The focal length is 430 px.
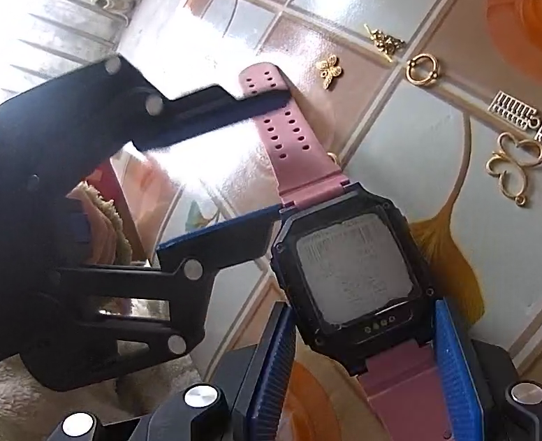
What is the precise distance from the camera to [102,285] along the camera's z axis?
0.160 metres

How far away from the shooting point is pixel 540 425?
0.061 metres

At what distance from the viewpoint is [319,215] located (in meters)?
0.143

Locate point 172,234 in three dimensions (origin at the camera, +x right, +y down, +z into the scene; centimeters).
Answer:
(-6.7, 0.9, 28.9)

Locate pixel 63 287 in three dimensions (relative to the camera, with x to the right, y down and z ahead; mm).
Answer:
(-84, 26, 156)

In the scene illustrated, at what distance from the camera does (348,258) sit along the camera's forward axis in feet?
0.447

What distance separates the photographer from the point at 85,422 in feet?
0.254

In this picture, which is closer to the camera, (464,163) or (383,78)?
(464,163)

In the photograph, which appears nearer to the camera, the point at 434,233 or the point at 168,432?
the point at 168,432

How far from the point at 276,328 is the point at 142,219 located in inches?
9.39

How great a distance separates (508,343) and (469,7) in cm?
13.2

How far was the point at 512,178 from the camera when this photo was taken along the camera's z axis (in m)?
0.126

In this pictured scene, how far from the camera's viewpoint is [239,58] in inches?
10.62

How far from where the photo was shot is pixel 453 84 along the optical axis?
149 millimetres

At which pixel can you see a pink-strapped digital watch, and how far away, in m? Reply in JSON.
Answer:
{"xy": [348, 268], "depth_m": 0.136}

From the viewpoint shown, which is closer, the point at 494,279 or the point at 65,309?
the point at 494,279

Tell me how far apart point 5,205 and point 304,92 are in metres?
0.151

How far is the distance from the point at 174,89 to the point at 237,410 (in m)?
0.296

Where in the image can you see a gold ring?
(422,70)
